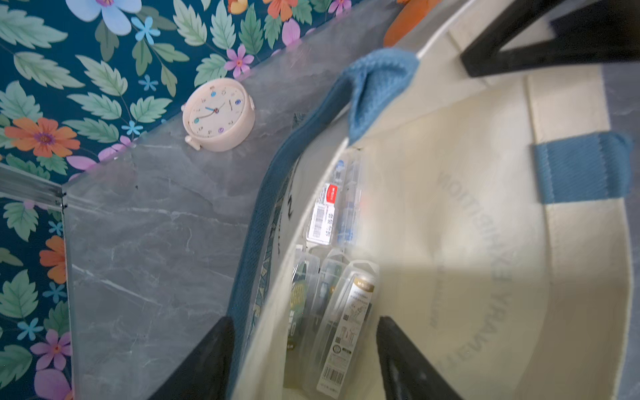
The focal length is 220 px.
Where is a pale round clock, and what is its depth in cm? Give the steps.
Location: (219, 114)
Endpoints: (182, 118), (255, 112)
Apparent size = sqrt((255 - 182)**2 + (118 - 112)**2) = 73 px
Physical size ~ 13.3 cm
Distance from the camera = focal length * physical size / apparent size = 220 * 13.3 / 73 = 40.1 cm
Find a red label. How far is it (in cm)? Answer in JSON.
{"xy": [326, 215], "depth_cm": 31.9}
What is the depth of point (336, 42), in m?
0.447
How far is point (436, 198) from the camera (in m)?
0.224
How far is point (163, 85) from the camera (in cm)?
42.6
